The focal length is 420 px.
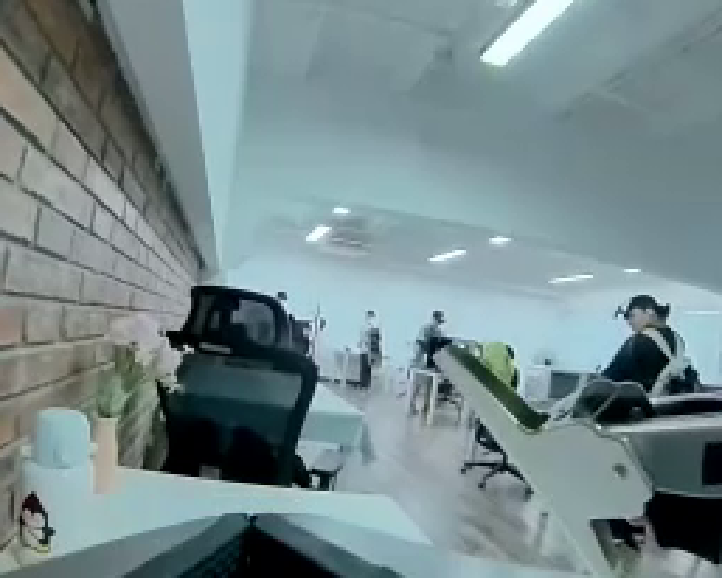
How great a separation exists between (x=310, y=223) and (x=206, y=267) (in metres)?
1.881

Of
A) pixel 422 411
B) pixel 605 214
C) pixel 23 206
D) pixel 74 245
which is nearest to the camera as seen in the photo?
pixel 23 206

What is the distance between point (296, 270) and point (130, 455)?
3.431 metres

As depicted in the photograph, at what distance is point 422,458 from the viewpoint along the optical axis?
383.6cm

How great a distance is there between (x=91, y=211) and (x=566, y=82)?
354.2cm

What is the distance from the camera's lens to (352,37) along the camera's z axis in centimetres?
268.2

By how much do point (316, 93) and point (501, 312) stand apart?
3.068 m

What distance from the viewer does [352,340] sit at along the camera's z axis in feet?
15.001

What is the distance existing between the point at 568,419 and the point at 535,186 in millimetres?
3947

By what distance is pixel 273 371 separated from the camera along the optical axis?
1050 mm

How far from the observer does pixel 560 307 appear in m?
4.948

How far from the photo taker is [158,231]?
1.122 meters

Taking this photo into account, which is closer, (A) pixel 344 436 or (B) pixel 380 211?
(A) pixel 344 436

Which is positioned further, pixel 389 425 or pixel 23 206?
pixel 389 425

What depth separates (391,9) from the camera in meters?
2.384

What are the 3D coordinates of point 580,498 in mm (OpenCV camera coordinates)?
(111, 99, 195)

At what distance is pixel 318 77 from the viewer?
3.233m

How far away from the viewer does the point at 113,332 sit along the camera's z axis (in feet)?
1.790

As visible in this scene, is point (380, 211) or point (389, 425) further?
point (389, 425)

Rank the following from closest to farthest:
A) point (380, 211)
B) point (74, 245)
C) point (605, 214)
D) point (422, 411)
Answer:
point (74, 245), point (380, 211), point (605, 214), point (422, 411)

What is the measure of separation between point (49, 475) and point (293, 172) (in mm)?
3093

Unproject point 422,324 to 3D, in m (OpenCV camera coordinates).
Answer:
(0.675, 0.377, 4.721)

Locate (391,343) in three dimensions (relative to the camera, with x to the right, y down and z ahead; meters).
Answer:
(0.342, 0.589, 4.662)
